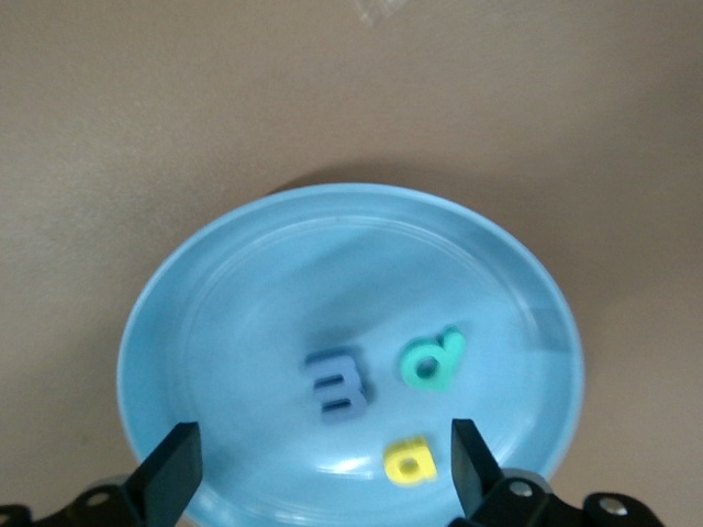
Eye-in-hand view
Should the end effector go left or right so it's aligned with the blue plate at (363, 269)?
right
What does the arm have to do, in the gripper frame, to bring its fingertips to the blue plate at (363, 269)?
0.5 in to the right, 2.4 in up and 0.9 in forward.
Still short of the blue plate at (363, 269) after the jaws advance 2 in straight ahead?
No.
